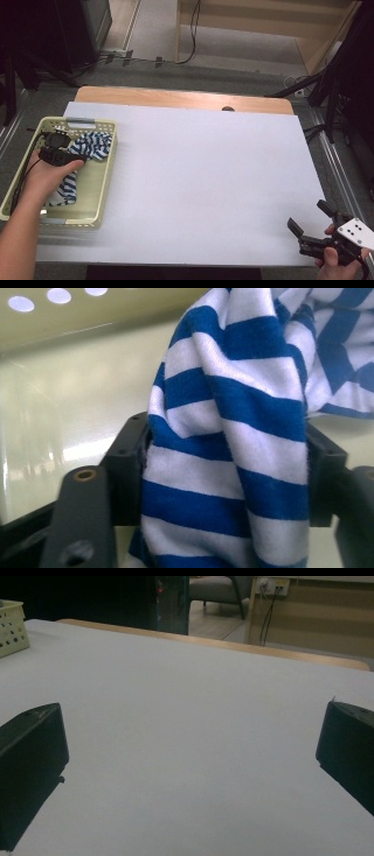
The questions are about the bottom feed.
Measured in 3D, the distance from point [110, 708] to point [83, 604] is 1.162 metres.
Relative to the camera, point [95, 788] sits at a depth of 0.216 metres.
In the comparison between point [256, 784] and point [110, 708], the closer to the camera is point [256, 784].
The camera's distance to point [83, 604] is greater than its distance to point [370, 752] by 1.177 metres.
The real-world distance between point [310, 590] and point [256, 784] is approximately 1.468 metres.
